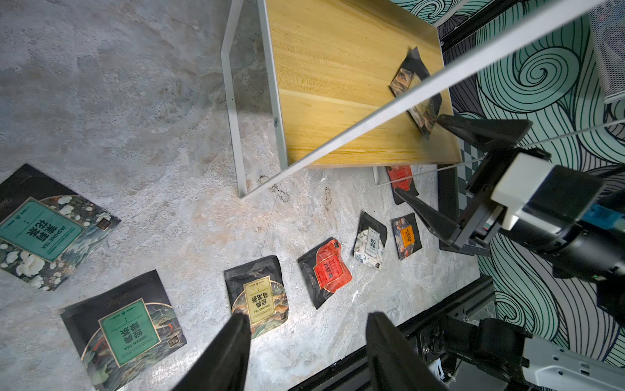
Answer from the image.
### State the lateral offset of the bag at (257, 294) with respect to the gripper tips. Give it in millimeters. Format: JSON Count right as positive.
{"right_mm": -70}

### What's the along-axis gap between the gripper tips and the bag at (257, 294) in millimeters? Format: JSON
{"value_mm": 151}

